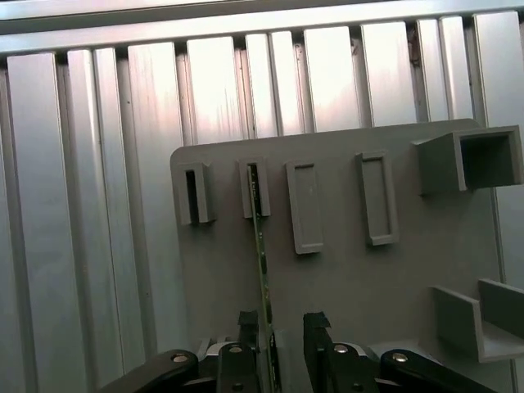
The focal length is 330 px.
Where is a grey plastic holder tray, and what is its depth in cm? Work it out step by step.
Position in the image: (379, 219)
Edges: (181, 257), (497, 255)
Size in the image = √((497 - 181)² + (257 - 255)²) = 316 px
Physical size ≈ 20.9 cm
Distance = focal length × physical size / size in the image = 330 × 20.9 / 316 = 21.8 cm
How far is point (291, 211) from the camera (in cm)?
20.3
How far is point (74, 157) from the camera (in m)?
0.216
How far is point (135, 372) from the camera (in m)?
0.098
